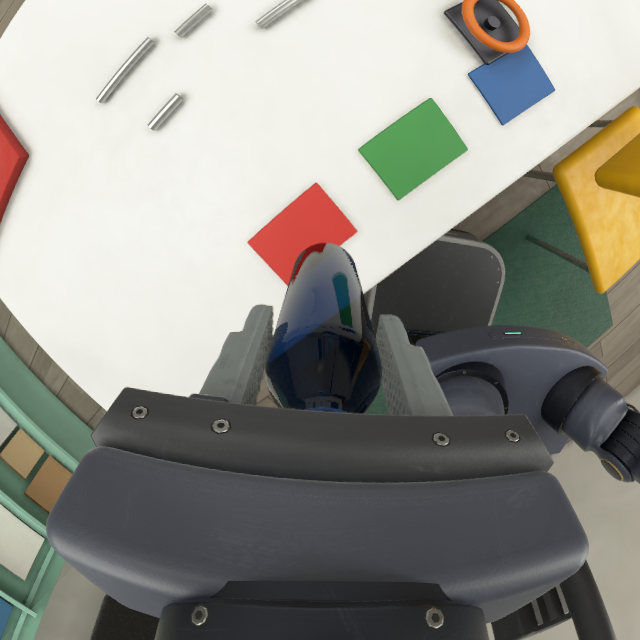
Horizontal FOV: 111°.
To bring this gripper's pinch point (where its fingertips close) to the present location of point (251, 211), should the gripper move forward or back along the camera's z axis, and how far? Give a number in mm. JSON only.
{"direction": "forward", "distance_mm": 271}

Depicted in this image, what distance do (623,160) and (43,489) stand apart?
107.79 inches

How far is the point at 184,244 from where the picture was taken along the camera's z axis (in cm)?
45.5

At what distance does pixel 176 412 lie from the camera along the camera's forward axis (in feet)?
0.230

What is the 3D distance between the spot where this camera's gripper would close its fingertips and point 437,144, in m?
0.359

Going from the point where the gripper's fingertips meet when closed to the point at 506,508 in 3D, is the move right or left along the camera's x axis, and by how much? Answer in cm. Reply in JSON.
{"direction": "right", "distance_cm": 3.4}

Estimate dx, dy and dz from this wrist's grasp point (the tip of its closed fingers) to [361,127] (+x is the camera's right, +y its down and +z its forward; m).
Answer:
(0.052, -0.257, 0.216)

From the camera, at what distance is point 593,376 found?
47.9 centimetres

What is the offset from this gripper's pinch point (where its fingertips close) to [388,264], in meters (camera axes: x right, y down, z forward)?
(0.097, -0.084, 0.303)

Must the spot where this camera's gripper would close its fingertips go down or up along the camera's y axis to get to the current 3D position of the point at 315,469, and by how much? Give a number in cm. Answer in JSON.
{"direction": "down", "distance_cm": 2.6}

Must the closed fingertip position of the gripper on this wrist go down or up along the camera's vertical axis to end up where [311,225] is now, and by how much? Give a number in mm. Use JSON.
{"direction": "up", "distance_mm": 133}

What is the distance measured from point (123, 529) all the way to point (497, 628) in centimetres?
65.8

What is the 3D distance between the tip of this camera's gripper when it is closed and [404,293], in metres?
0.935

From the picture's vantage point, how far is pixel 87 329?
526mm

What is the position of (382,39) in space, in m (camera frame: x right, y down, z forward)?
(0.083, -0.372, 0.320)

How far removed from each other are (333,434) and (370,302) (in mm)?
1018

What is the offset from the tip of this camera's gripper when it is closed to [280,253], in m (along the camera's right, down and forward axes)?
(-0.058, -0.098, 0.293)

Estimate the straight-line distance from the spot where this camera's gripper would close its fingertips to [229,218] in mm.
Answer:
338

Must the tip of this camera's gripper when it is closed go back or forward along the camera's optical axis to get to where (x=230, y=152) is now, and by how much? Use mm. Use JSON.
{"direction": "forward", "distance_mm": 232}

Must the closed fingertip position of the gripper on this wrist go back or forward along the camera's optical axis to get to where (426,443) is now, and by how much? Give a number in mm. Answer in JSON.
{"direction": "back", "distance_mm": 95}
